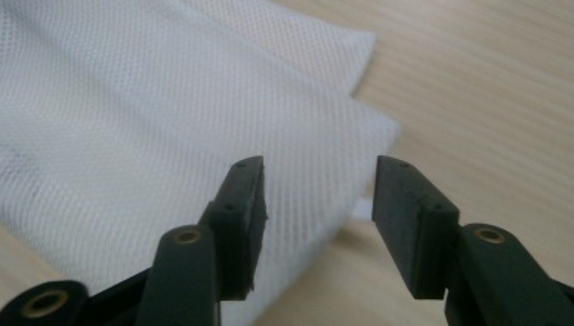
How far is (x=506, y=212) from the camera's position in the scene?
17.8 centimetres

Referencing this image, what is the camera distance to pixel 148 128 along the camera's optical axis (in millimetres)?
200

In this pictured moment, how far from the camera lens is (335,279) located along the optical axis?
17.0 centimetres

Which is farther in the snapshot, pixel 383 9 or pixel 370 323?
pixel 383 9

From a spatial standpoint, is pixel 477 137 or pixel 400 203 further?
pixel 477 137

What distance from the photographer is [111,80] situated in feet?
0.693

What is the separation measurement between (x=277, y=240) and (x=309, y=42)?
13.6 cm

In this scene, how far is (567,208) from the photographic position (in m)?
0.177

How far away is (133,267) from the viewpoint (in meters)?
0.171

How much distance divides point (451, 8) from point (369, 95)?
0.315 ft

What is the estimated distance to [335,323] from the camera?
0.163 m

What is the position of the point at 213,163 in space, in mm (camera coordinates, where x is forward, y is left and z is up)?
(189, 43, 0)

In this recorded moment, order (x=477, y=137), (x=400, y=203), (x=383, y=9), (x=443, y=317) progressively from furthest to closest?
1. (x=383, y=9)
2. (x=477, y=137)
3. (x=443, y=317)
4. (x=400, y=203)

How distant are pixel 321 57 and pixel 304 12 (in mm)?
40

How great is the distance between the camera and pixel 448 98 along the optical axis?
203 millimetres

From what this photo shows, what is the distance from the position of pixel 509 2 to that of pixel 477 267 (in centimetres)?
24.7

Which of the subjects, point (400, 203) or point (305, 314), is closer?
point (400, 203)

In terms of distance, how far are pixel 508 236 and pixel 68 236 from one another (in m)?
0.202

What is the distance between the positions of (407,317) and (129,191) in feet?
0.547

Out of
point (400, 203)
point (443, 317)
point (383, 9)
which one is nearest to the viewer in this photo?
point (400, 203)

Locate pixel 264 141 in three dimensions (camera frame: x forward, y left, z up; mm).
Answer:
(192, 14, 13)

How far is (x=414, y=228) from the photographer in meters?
0.075

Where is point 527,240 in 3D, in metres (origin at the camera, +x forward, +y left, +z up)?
(0.173, -0.131, -0.042)
